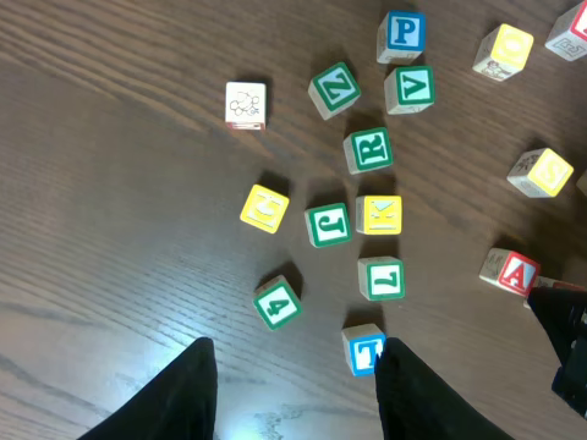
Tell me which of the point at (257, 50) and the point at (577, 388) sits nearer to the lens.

The point at (577, 388).

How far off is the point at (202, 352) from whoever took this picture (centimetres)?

Somewhere near 8.4 cm.

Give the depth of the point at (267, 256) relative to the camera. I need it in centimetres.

Looks like 33.7 cm.

